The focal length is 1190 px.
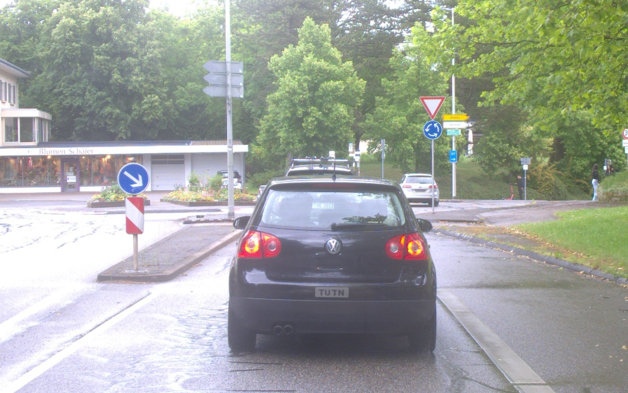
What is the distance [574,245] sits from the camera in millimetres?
21969

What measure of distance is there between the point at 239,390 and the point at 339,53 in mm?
66715

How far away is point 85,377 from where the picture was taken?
872cm

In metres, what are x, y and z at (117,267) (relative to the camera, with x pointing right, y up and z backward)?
(-3.07, -1.10, -18.65)

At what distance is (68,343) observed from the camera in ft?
34.5

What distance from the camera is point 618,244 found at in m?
20.7

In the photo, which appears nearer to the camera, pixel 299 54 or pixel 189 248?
pixel 189 248

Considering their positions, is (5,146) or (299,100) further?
(5,146)

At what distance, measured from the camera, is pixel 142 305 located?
13.2 m

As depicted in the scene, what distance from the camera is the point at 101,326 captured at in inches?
447

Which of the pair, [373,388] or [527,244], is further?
[527,244]

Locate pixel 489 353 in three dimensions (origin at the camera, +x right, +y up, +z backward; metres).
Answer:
(1.53, -1.36, -10.37)

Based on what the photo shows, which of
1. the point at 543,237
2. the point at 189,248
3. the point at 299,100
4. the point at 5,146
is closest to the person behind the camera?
the point at 189,248

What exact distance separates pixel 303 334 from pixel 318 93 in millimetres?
62850

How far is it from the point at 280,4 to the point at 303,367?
235 feet

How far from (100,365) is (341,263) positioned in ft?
6.66

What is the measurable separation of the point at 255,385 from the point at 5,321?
436cm

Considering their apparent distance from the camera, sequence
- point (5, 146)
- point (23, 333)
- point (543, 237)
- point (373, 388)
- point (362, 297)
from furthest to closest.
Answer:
point (5, 146)
point (543, 237)
point (23, 333)
point (362, 297)
point (373, 388)

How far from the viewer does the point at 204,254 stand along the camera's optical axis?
19660 mm

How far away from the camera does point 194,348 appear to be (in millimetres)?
10189

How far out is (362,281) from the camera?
30.2 ft

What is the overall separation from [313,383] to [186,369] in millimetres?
1116

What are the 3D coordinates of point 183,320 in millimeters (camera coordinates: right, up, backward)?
(-1324, -1252, -12128)
